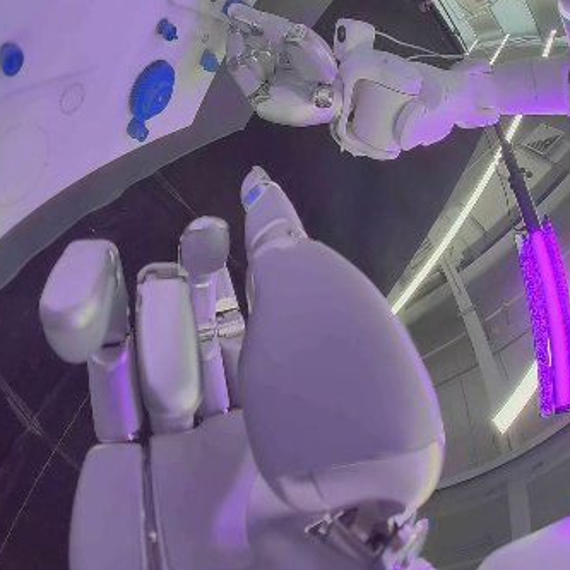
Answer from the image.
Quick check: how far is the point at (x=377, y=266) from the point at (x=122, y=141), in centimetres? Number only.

127.1

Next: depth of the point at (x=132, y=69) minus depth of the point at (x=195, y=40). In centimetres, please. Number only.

-5.0

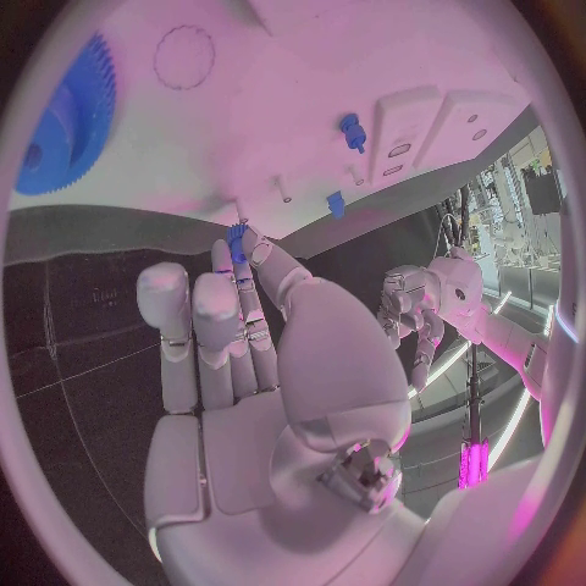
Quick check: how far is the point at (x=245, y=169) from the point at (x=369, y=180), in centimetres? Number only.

16.3

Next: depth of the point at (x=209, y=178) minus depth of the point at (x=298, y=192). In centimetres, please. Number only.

-6.9

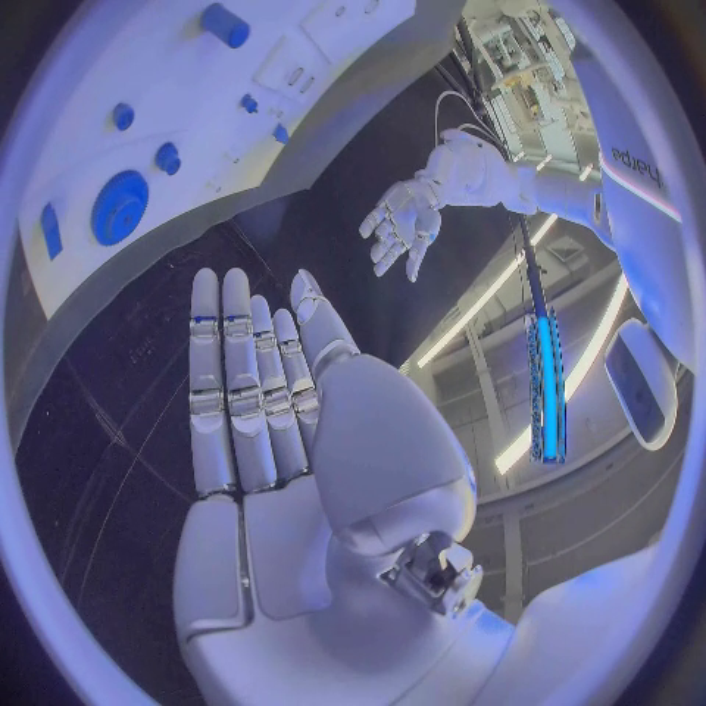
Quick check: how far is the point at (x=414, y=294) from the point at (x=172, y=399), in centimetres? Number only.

129.5

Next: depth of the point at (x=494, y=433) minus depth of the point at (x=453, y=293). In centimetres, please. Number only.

60.9

